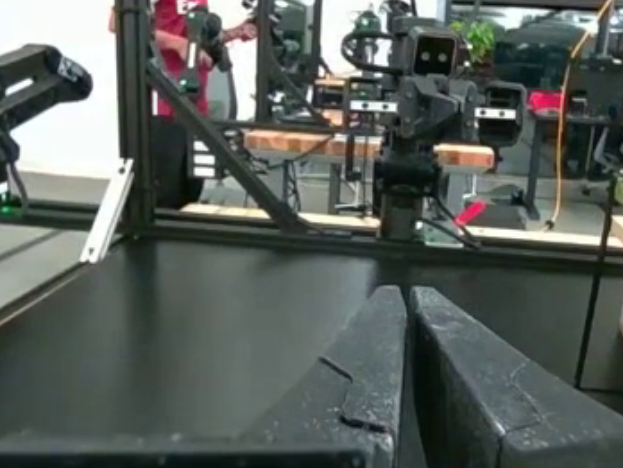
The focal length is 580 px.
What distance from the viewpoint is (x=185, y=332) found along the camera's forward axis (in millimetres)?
587

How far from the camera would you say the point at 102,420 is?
44.6 cm

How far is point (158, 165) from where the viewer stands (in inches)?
39.21

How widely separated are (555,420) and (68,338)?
22.83 inches

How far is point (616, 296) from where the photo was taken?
27.38 inches

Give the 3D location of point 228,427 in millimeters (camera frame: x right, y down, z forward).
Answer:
(-59, 140, 433)

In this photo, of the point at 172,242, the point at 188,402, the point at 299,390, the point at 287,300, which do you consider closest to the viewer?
the point at 299,390

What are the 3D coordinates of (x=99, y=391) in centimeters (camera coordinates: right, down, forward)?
(-16.8, 12.5, 48.2)

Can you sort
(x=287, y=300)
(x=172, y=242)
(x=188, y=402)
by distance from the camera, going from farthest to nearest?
1. (x=172, y=242)
2. (x=287, y=300)
3. (x=188, y=402)

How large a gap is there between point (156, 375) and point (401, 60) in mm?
413

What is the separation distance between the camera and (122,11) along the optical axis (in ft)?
2.74

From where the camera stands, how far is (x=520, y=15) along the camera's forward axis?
4.06 meters

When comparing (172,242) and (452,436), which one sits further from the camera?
(172,242)

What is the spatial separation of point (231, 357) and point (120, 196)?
17.50 inches

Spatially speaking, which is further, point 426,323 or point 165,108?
point 165,108

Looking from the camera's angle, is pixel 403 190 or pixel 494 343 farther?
pixel 403 190

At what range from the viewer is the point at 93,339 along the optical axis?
575 millimetres

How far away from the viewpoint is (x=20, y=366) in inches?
20.56

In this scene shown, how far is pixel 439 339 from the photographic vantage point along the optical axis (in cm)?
8.2

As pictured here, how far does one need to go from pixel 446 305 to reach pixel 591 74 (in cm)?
468.8

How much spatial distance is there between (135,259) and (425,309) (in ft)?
2.46

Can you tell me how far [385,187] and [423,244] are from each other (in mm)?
99

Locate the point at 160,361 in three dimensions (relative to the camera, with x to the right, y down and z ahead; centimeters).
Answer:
(-13.2, 11.2, 53.1)
